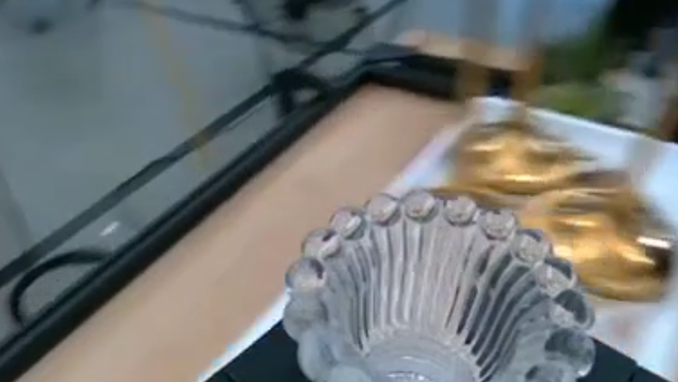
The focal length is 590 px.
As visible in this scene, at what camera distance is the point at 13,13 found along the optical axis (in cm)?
343.8

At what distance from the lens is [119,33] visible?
318.6 cm

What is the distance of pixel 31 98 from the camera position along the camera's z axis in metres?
2.607

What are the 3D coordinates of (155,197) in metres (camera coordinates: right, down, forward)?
(-0.620, 0.023, 1.994)

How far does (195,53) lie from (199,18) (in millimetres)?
471

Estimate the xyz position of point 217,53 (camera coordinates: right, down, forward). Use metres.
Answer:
(-0.603, -0.684, 2.941)

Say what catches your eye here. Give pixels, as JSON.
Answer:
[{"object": "clear ribbed glass holder", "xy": [433, 332]}]

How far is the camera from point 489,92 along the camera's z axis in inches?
26.16

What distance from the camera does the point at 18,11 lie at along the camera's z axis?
346.2 centimetres

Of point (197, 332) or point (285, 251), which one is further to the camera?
point (285, 251)

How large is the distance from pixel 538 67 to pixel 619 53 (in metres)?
0.082

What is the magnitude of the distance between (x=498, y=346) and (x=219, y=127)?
233.7 centimetres

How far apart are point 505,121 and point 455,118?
0.336m

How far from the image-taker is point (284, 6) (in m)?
2.544

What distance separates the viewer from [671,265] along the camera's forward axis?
24.0 centimetres

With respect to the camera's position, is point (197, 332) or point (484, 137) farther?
point (197, 332)

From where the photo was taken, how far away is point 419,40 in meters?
0.810

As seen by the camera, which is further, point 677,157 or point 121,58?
point 121,58
